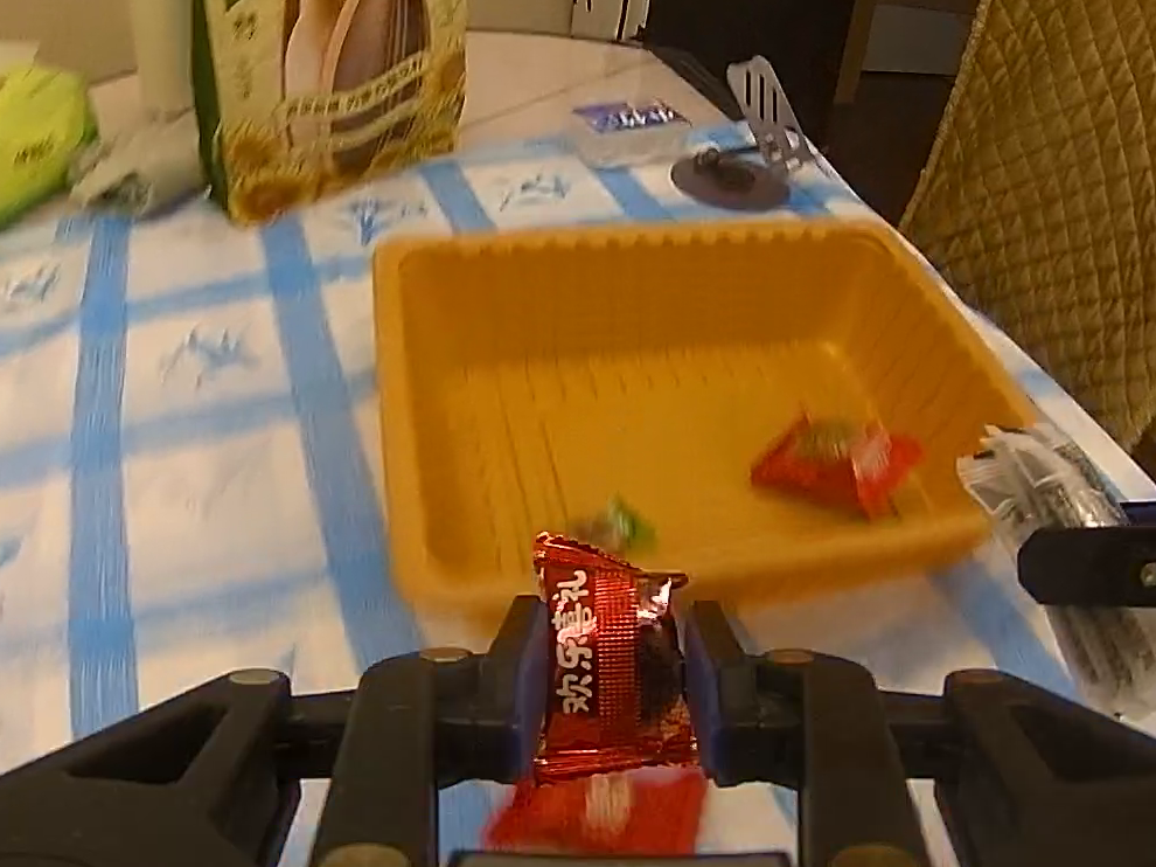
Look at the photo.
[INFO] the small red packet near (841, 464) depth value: 36.8 centimeters
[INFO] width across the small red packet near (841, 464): 3.7 centimeters
